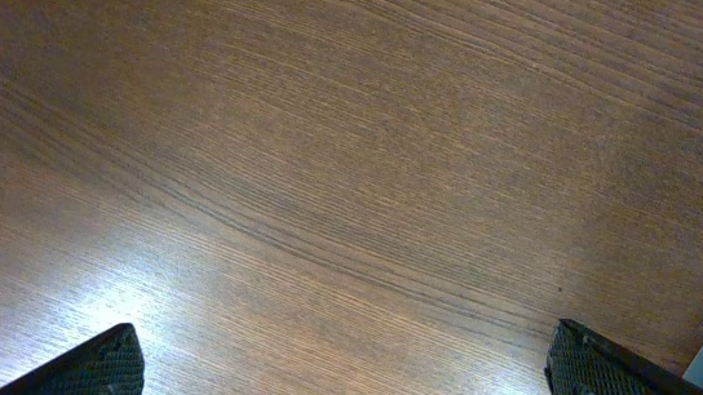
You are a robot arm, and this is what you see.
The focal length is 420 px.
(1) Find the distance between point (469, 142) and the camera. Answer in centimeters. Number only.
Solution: 26.3
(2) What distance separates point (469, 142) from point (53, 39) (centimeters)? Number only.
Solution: 28.8
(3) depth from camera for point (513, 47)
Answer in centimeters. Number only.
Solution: 24.9
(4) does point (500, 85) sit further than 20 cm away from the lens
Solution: Yes
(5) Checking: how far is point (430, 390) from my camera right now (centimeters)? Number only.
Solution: 29.9
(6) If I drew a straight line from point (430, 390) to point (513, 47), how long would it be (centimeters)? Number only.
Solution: 23.7
